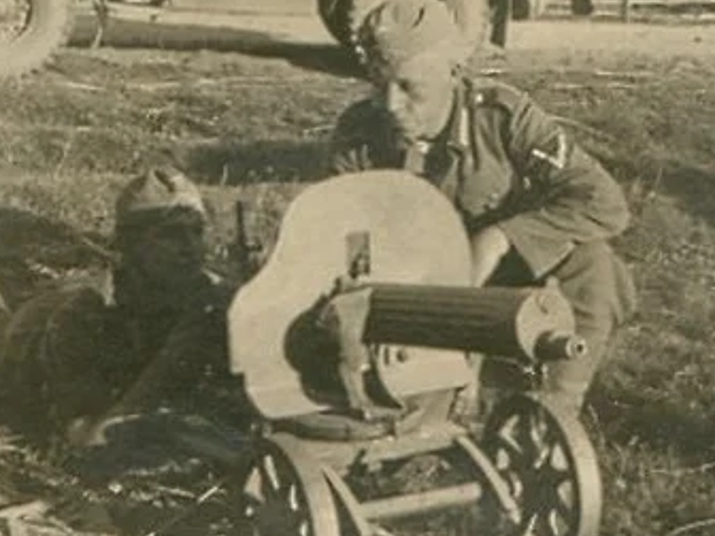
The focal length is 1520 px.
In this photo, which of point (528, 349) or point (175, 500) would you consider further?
point (175, 500)

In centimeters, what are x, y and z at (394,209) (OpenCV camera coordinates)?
(8, -13, 336)

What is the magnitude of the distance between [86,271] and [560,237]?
2448 mm

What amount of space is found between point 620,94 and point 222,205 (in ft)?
13.0

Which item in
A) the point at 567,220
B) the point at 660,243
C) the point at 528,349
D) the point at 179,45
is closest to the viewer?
the point at 528,349

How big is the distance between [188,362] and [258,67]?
7295 mm

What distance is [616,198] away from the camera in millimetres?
3881

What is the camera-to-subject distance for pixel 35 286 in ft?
18.9

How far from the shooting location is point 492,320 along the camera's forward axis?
3.04 meters

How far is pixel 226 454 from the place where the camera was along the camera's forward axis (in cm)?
388

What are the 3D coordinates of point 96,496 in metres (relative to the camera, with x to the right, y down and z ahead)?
(-0.68, 0.60, 3.95)

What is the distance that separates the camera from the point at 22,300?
5.44 meters

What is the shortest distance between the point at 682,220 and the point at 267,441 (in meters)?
4.27

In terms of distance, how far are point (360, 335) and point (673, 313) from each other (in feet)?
8.80

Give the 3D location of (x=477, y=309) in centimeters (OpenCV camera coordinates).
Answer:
(24, 8, 307)

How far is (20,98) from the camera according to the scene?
31.1 feet

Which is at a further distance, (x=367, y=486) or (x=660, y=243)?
(x=660, y=243)

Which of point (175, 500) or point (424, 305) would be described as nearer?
point (424, 305)

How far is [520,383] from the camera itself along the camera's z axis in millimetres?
4159

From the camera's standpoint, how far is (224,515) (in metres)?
3.85

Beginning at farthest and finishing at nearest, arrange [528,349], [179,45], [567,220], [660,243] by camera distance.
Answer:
[179,45] → [660,243] → [567,220] → [528,349]

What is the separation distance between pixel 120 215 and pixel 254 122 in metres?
4.75

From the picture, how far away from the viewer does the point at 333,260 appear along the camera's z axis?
3.31 meters
